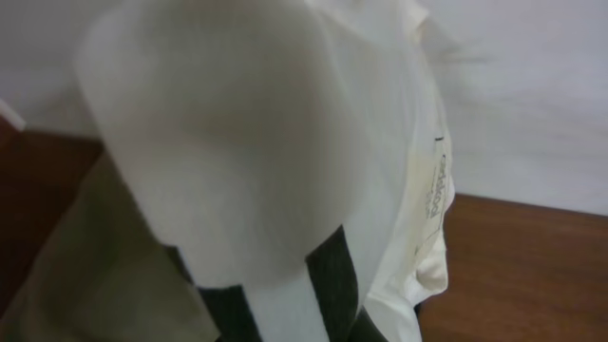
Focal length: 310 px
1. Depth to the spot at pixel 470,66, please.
234 millimetres
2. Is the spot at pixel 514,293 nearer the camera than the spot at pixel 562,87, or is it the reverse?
The spot at pixel 562,87
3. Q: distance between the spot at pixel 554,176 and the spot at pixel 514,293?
125 millimetres
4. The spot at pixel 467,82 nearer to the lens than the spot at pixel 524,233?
Yep
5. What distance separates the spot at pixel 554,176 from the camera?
310 millimetres
